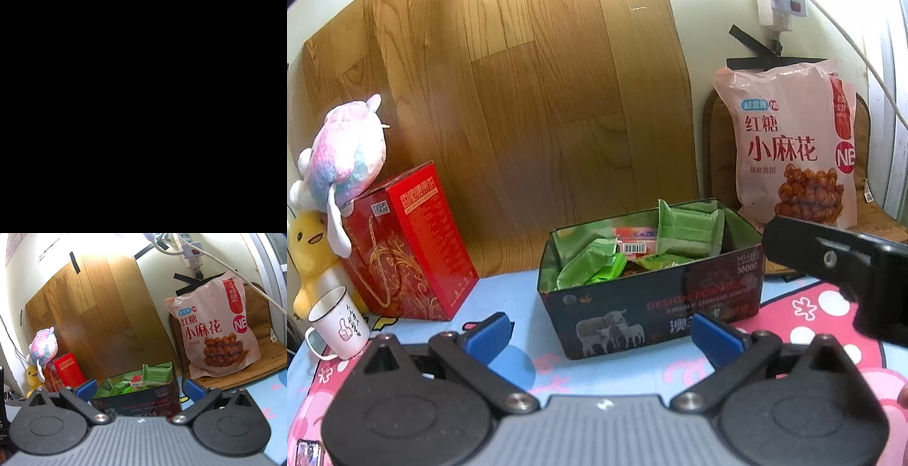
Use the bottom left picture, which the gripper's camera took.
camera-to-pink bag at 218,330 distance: 27.1 cm.
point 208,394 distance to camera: 7.5 cm.
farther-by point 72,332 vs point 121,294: 10.0 cm.
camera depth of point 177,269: 33.5 cm.
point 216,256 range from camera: 29.0 cm.
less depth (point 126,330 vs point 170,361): Point 170,361.
